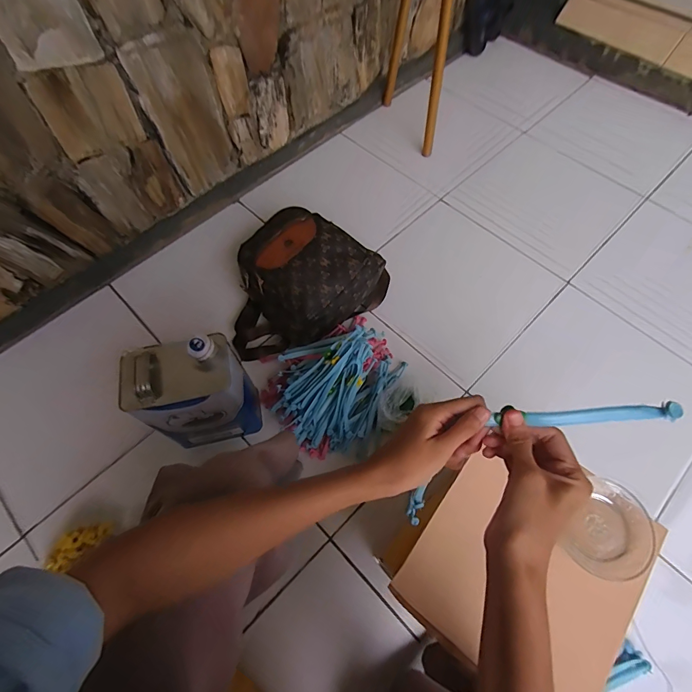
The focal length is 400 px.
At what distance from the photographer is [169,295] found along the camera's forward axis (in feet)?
3.44

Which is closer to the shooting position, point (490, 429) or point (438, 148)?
point (490, 429)

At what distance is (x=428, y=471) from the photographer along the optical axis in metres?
0.33

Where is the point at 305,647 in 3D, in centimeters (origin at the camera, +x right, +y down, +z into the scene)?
(-6.4, 47.6, 62.9)

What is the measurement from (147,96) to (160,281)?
1.360 ft

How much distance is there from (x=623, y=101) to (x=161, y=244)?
1426 mm

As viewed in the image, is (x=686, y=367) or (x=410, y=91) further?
(x=410, y=91)

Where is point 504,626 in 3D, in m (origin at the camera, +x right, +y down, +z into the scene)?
(0.108, 0.191, 0.271)

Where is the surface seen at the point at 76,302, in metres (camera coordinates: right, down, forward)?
(-0.626, -0.102, 0.926)

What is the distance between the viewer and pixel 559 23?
1278 millimetres

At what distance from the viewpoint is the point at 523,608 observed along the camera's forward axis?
26.5 centimetres

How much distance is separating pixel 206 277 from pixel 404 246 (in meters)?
0.54

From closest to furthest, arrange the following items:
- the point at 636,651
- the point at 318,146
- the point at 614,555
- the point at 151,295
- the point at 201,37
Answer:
1. the point at 614,555
2. the point at 636,651
3. the point at 201,37
4. the point at 151,295
5. the point at 318,146

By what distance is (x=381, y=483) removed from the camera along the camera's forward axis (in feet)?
1.06

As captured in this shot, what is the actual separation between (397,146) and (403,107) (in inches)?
5.43

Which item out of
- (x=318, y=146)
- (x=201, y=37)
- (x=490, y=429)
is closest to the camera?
(x=490, y=429)

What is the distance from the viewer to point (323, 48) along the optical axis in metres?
0.99

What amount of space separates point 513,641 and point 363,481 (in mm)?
142

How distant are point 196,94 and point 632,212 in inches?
42.42

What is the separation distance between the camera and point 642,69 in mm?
1192

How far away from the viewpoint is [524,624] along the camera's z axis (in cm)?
26.3

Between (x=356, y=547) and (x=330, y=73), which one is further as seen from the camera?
(x=330, y=73)

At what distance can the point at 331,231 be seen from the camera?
826 mm
